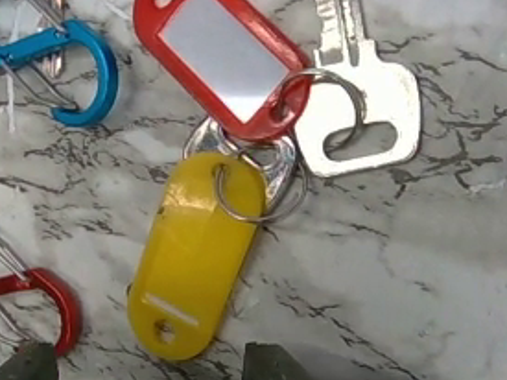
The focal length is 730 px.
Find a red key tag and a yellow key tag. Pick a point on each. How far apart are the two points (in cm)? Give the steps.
Red key tag: pixel (225, 52), depth: about 15.4 cm
Yellow key tag: pixel (198, 246), depth: about 15.6 cm
Offset across the image: about 4.1 cm
Depth offset = 15.6 - 15.4 = 0.2 cm
Straight-line distance = sqrt(offset across the image^2 + depth offset^2) = sqrt(4.1^2 + 0.2^2) = 4.1 cm
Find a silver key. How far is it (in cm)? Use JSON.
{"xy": [345, 52], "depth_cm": 14.3}
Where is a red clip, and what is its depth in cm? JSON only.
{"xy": [24, 281], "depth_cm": 18.3}
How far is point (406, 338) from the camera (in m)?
0.144
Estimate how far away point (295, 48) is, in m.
0.147
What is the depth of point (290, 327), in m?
0.155
